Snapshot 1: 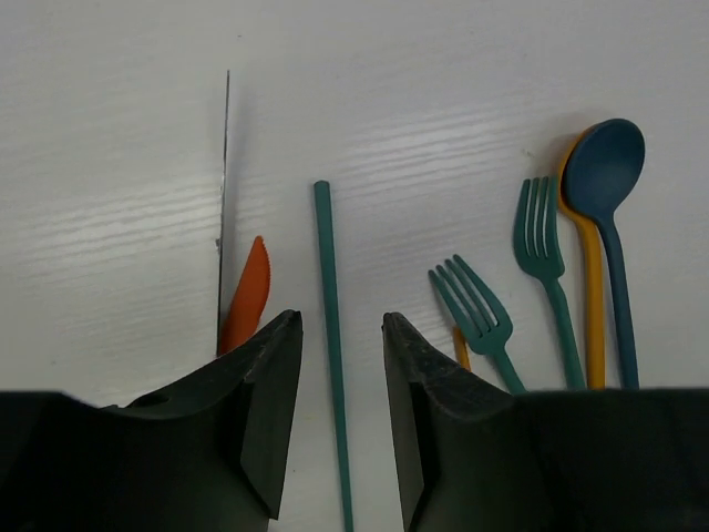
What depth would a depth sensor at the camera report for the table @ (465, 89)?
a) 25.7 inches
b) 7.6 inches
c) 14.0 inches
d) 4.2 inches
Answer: b)
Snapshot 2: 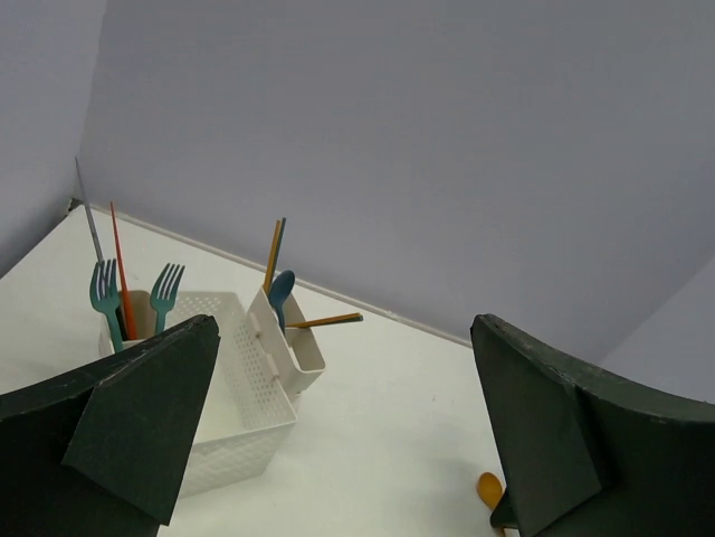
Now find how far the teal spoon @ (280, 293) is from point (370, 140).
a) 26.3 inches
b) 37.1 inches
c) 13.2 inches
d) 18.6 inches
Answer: c)
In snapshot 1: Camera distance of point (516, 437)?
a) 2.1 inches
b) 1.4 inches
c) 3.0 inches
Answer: b)
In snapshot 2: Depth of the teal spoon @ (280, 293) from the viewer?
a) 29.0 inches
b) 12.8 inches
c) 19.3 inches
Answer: c)
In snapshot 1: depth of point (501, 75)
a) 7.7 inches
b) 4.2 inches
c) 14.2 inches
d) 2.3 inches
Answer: a)
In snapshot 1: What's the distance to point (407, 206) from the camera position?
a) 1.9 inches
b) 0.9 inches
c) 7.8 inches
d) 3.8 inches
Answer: c)
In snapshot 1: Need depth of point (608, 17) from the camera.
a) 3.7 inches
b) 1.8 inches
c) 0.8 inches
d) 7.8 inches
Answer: d)
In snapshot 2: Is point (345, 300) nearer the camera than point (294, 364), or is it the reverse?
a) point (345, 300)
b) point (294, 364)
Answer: b)
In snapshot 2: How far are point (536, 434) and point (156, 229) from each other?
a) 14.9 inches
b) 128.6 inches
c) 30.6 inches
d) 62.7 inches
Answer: c)
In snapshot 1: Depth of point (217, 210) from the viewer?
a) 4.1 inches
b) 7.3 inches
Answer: b)
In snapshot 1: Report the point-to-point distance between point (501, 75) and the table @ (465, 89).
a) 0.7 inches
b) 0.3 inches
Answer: a)
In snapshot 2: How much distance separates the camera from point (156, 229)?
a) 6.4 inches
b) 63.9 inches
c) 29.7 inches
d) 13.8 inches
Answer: c)
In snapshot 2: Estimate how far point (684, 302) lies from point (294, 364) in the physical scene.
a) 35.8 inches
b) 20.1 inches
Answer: a)
